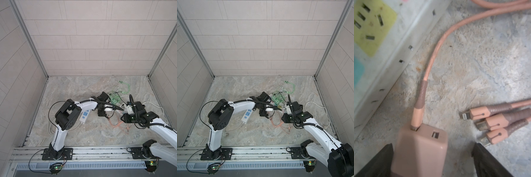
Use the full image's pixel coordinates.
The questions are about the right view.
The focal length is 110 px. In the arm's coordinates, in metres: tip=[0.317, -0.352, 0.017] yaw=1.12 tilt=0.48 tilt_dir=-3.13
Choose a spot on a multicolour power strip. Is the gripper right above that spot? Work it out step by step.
Multicolour power strip: pixel (390, 58)
Where the gripper would land: (431, 149)
Offset right in the image: about -0.024 m
Offset up in the image: about 0.072 m
Image right, in the arm's axes = (cos(yaw), sin(yaw)) = (cos(1.12), sin(1.12)) = (0.436, 0.900)
Image up, in the arm's axes = (-sin(yaw), cos(yaw)) = (-0.900, 0.436)
Move = offset right * image right + offset up * image up = -0.024 * (0.436, 0.900) + 0.072 * (-0.900, 0.436) = (-0.075, 0.010) m
Goal = tip + move = (0.317, -0.352) + (-0.075, 0.010) = (0.242, -0.342) m
Length of the move = sqrt((-0.075)^2 + 0.010^2) = 0.076 m
Lined up (within 0.02 m)? 0.076 >= 0.02, so no
